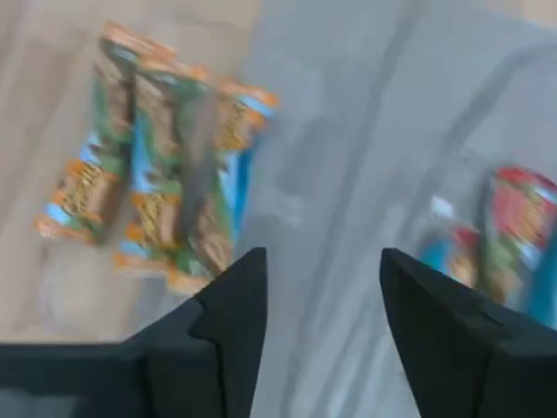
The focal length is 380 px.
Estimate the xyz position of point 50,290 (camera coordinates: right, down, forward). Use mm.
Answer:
(-144, 52, 238)

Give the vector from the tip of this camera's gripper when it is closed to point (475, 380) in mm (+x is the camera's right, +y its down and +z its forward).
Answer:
(21, 11, -47)

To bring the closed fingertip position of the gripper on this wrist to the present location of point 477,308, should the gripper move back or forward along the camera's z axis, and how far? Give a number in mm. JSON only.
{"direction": "back", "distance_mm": 39}

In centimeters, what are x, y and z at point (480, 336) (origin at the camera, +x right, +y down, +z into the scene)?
(3.3, 2.1, 6.1)

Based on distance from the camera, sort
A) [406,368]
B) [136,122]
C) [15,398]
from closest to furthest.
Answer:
[15,398] → [406,368] → [136,122]

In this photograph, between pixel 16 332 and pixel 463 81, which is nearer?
pixel 16 332

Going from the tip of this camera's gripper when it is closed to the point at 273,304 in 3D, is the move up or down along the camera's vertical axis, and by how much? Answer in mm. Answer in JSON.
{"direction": "down", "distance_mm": 44}

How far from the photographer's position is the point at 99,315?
23.8 cm

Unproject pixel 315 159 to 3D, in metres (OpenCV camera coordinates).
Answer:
(0.025, -0.033, 0.252)

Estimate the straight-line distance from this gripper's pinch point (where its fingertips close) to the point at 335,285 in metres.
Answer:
0.143

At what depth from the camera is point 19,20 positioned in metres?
0.250

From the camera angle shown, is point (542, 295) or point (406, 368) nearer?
point (406, 368)

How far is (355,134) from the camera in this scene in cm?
25.5

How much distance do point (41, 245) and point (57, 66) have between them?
0.118m

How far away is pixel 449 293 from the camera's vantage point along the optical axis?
0.250ft

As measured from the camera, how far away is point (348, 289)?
247 millimetres

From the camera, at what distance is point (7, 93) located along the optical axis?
0.246 metres

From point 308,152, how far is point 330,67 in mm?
62

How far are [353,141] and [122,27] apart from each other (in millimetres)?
163

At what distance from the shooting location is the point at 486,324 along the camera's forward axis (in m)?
0.064

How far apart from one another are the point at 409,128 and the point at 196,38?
6.19 inches

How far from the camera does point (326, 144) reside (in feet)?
0.830

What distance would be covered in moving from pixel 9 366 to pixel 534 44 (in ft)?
1.117

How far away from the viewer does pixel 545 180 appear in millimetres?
255

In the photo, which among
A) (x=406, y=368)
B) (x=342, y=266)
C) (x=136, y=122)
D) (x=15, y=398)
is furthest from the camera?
(x=342, y=266)

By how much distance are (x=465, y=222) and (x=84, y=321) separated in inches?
10.15

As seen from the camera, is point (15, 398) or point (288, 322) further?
point (288, 322)
